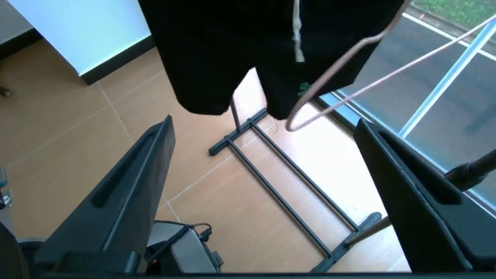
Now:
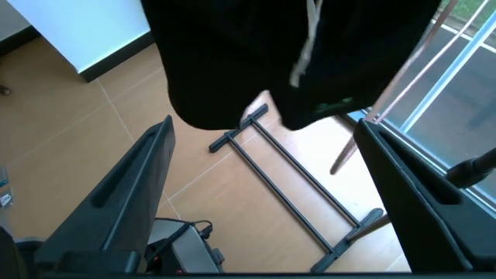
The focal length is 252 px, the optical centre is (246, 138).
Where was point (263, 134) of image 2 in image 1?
[263, 138]
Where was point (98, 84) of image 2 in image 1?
[99, 86]
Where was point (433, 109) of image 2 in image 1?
[431, 114]
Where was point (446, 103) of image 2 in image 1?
[444, 108]
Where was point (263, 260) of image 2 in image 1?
[261, 264]
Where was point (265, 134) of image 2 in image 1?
[264, 138]
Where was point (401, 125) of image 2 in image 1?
[400, 130]
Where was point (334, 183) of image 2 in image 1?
[333, 186]
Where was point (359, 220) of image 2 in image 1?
[357, 224]
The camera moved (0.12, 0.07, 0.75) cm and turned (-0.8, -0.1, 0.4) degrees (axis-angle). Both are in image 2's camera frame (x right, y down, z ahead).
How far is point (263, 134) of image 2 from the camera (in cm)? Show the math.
Same point in image 1: (263, 138)
Lens distortion: small
With the camera's turn undone = (263, 138) rotated by (0.8, 0.1, -0.4) degrees = (263, 134)
Disparity in x = 263 − 263 = 0 px, too small to triangulate
Depth by eye ≈ 136.7 cm
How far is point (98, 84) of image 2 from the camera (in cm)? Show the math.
Same point in image 1: (99, 86)
Lens distortion: small
With the camera's turn undone = (99, 86) rotated by (0.8, 0.1, -0.4) degrees = (99, 83)
Disparity in x = 99 − 98 = 1 px, too small to triangulate
Depth by eye ≈ 165.1 cm
